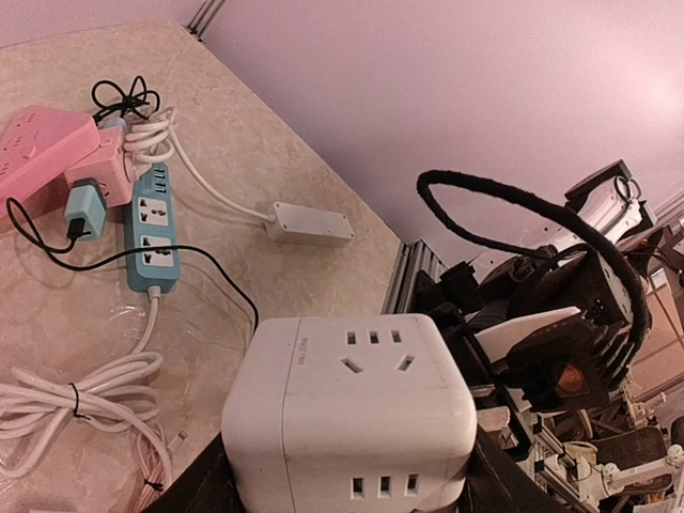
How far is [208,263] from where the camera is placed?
0.42 m

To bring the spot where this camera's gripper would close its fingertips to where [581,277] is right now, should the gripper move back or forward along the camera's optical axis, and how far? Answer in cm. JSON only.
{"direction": "forward", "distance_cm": 13.1}

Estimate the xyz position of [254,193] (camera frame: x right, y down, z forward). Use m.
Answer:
(-0.132, -0.094, 0.550)

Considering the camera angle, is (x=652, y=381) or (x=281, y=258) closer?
(x=281, y=258)

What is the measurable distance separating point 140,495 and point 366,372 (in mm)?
281

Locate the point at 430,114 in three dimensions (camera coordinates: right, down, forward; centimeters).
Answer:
(17.8, -29.0, 72.3)

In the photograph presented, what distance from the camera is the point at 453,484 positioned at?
7.5 cm

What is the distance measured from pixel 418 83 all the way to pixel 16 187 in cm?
69.3

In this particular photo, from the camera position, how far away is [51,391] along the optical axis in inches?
7.87

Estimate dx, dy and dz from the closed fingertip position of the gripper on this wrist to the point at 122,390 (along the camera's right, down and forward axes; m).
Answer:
(-0.179, 0.057, 0.162)

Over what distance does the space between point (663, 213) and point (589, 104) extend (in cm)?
31.6

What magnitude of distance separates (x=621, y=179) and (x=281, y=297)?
0.44 m

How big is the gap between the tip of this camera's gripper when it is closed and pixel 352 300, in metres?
0.48

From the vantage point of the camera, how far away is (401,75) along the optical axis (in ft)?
2.28

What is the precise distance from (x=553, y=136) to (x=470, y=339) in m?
0.67

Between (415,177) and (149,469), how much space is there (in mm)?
727

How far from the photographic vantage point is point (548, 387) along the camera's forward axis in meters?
0.14

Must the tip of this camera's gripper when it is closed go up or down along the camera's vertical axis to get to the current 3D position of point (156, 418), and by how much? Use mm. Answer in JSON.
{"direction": "down", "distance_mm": 92}

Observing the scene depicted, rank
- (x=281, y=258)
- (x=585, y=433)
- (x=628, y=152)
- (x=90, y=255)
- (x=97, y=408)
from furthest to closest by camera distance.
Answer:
1. (x=585, y=433)
2. (x=628, y=152)
3. (x=281, y=258)
4. (x=90, y=255)
5. (x=97, y=408)

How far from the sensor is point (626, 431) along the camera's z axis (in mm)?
2397

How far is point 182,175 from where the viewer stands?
1.514 feet

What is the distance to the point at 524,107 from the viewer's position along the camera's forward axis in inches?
25.76

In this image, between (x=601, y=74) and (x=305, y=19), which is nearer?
(x=601, y=74)

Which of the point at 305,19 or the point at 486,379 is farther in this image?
the point at 305,19

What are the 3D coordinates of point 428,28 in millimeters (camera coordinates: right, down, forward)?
(165, -444, 630)

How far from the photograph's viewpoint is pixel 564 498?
746 millimetres

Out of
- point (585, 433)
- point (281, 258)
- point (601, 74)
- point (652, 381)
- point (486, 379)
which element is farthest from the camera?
point (652, 381)
